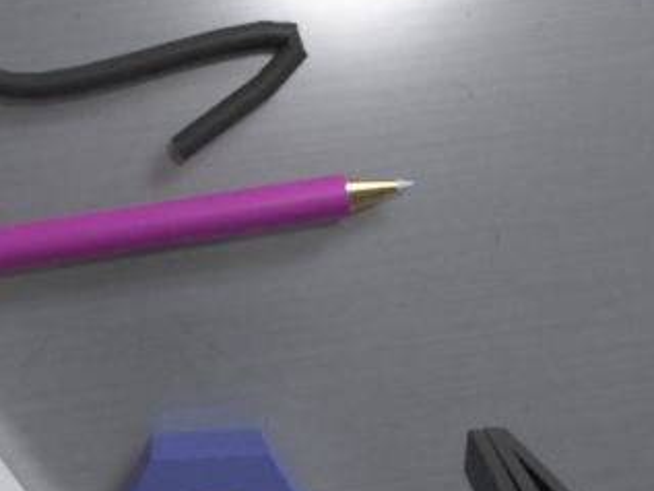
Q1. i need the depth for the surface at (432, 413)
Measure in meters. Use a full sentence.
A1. The surface at (432, 413) sits 0.202 meters from the camera.

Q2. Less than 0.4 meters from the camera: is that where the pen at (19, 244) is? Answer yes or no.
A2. yes

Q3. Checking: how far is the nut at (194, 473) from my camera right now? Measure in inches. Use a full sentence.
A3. The camera is separated from the nut at (194, 473) by 6.8 inches.

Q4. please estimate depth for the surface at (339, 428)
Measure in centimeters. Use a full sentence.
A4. Seen from the camera, the surface at (339, 428) lies at a depth of 19.9 centimeters.

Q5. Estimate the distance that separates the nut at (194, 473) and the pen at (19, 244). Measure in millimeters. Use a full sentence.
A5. A straight line from the nut at (194, 473) to the pen at (19, 244) would be 55 millimeters long.

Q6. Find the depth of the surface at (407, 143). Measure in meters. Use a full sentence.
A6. Measured from the camera, the surface at (407, 143) is 0.198 meters away.

